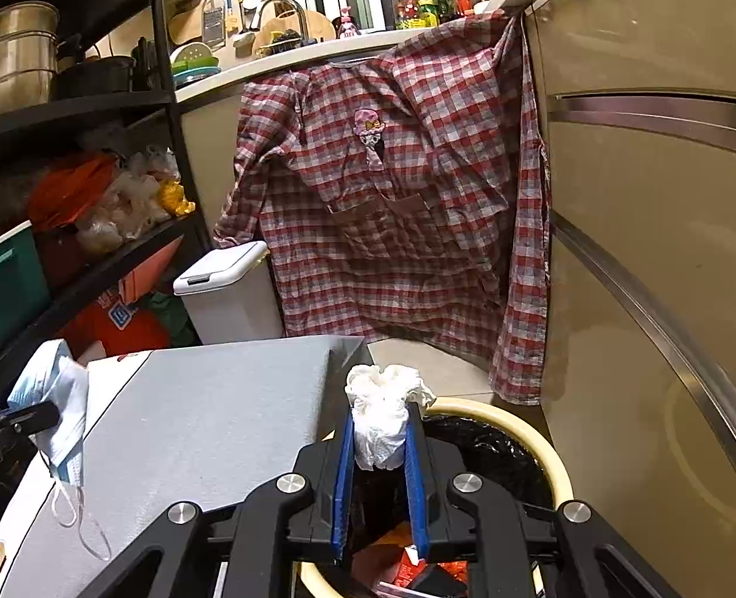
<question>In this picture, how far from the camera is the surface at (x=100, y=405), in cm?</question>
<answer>44.0 cm.</answer>
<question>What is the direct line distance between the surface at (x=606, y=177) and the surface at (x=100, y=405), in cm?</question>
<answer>75.2 cm.</answer>
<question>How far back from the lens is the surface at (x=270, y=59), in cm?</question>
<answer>73.6 cm.</answer>
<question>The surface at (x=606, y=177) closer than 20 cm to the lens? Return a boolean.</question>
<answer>False</answer>
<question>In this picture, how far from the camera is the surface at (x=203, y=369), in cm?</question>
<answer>49.3 cm.</answer>
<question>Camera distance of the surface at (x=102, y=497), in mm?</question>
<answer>285 mm.</answer>
